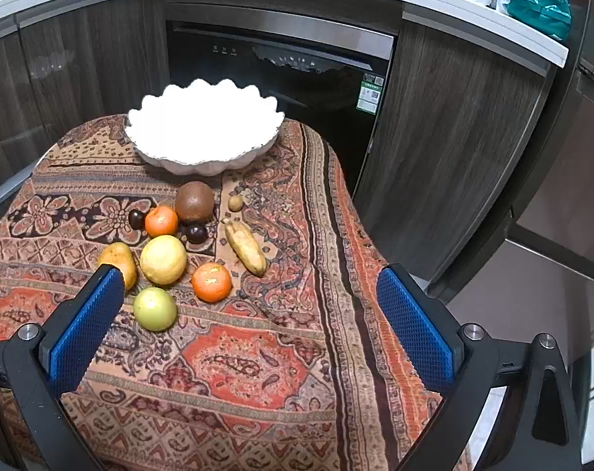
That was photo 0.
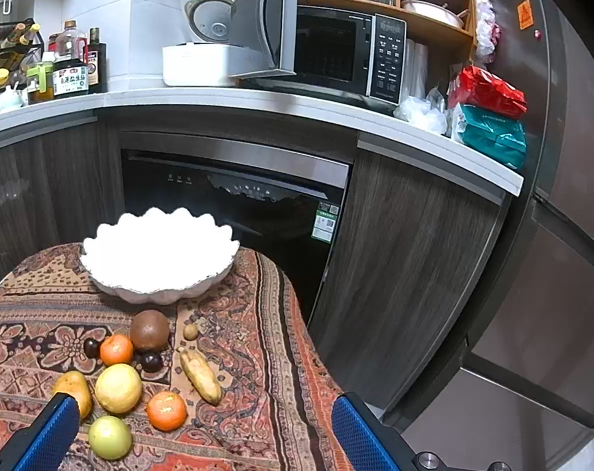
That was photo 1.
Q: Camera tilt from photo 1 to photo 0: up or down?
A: Down
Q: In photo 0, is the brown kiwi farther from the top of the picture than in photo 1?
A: No
